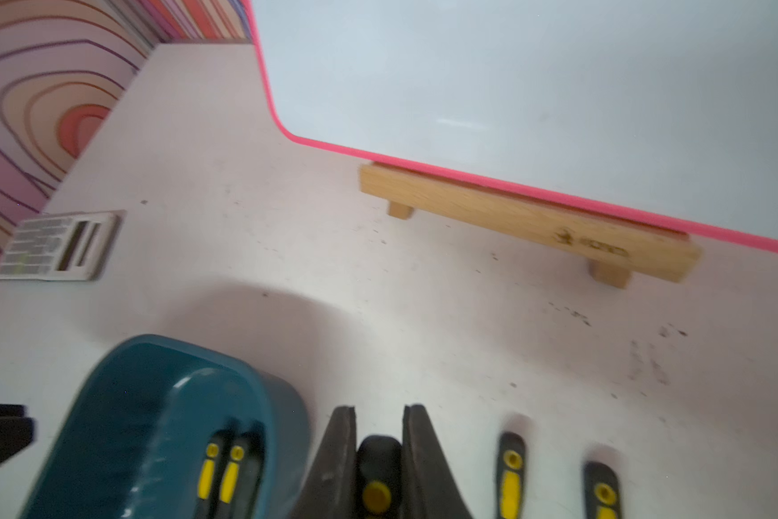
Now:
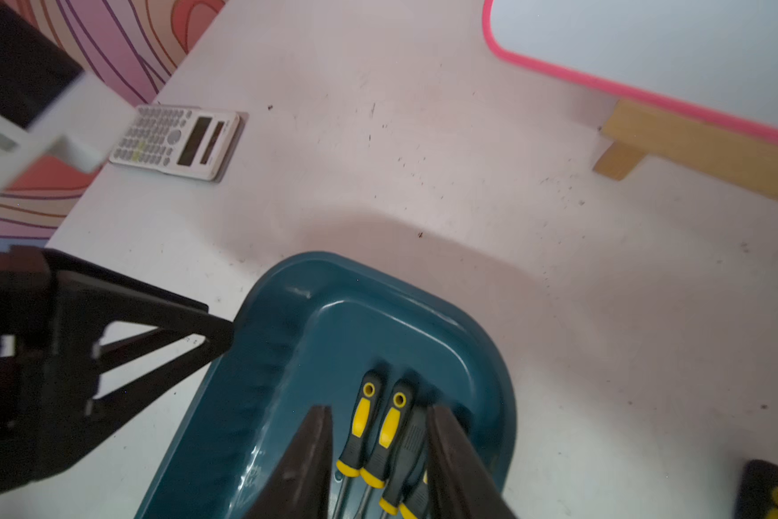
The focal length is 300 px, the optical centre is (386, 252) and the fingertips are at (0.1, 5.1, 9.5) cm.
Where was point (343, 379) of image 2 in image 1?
[197, 444]
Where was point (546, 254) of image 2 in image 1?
[359, 291]
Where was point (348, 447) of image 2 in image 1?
[198, 510]
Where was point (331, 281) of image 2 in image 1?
[176, 355]
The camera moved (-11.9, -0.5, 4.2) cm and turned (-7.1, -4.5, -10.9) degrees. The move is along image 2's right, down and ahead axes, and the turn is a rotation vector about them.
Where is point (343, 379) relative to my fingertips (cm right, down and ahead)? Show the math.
Same point in image 1: (197, 444)
Lens distortion: small
Without the rotation = (197, 444) rotated by (7.1, 4.5, 10.9) degrees = (212, 356)
Parallax in x = 212 − 343 = -131 px
Pixels from centre = 212 − 386 = -174 px
Depth = (focal length × move right − pixels from centre × move ahead) / parallax = (300 × (-11.9) − (-174) × 4.2) / (-131) = (-3570 − (-730.8)) / (-131) = -2839.2 / (-131) = 21.7 cm
Right of the camera ≈ -3.1 cm
Down from the camera ≈ 8.5 cm
Offset = (right, down, depth) − fingertips = (-3.1, 8.5, 21.7) − (0.1, 5.1, 9.5) = (-3.2, 3.4, 12.2) cm
Is that point where the fingertips would close? no
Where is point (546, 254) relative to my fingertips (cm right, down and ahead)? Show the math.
Same point in image 1: (359, 291)
Lens distortion: small
Without the rotation = (359, 291) rotated by (7.1, 4.5, 10.9) degrees = (379, 250)
Parallax in x = 379 − 546 = -167 px
Pixels from centre = 379 − 386 = -7 px
Depth = (focal length × move right − pixels from centre × move ahead) / parallax = (300 × (-11.9) − (-7) × 4.2) / (-167) = (-3570 − (-29.4)) / (-167) = -3540.6 / (-167) = 21.2 cm
Right of the camera = (x − centre x) × depth / focal length = (546 − 386) × 21.2 / 300 = 11.3 cm
Down from the camera = (y − centre y) × depth / focal length = (254 − 252) × 21.2 / 300 = 0.1 cm
Offset = (right, down, depth) − fingertips = (11.3, 0.1, 21.2) − (0.1, 5.1, 9.5) = (11.2, -5.0, 11.7) cm
Is that point where the fingertips would close? no
